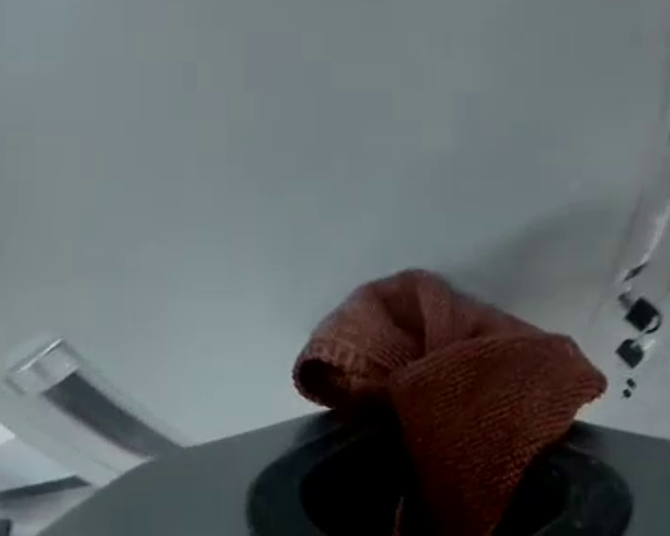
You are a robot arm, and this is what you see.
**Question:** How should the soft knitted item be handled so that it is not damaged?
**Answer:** It should be held with a gentle but secure grip and moved without pulling sharply, so that the knit does not snag or stretch.

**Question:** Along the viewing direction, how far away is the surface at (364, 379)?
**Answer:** The distance between the lens and the surface at (364, 379) is 8.7 cm.

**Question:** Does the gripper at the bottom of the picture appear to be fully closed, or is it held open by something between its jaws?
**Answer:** Held open by something

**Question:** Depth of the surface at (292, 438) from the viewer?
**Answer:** From the viewpoint of this photo, the surface at (292, 438) is 7.1 cm away.

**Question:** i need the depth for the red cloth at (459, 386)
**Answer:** The estimated depth of the red cloth at (459, 386) from the camera is 7.0 cm.

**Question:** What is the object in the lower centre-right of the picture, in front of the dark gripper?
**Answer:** It is a bunched piece of reddish-brown knitted fabric.

